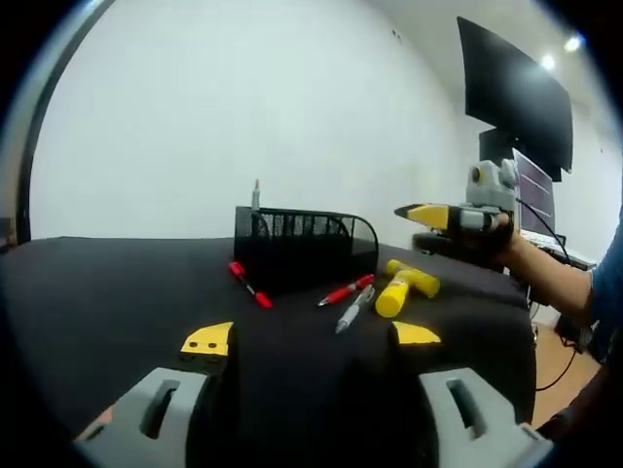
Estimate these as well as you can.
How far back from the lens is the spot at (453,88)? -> 142.2 cm
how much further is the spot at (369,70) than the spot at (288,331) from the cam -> 62.7 cm
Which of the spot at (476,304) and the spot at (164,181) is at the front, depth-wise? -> The spot at (476,304)
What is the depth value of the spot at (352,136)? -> 79.8 cm
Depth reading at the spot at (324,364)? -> 12.7 cm
